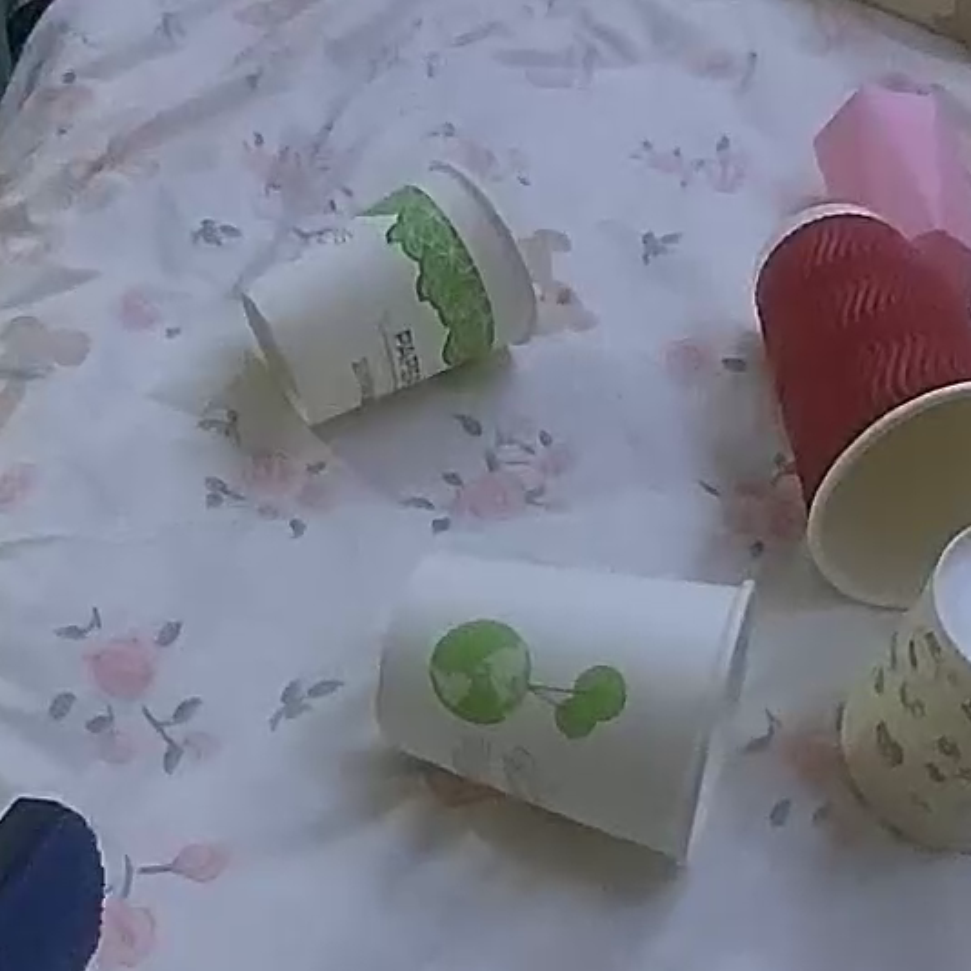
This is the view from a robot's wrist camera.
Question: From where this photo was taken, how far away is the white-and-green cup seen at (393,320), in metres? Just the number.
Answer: 0.352

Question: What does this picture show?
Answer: Several paper cups, including white ones with green prints and a red ribbed one, lie on a floral cloth near a pink faceted object.

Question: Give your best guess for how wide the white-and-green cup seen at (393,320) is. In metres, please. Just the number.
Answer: 0.059

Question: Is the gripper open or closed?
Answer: It isn't possible to tell from this photo, as both sides of the gripper aren't clearly in view.

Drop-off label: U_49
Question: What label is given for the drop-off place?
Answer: The drop-off label is U_49.

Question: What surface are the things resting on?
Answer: They are on a white cloth with a pink floral pattern.

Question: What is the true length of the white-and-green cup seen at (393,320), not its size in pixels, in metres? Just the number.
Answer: 0.091

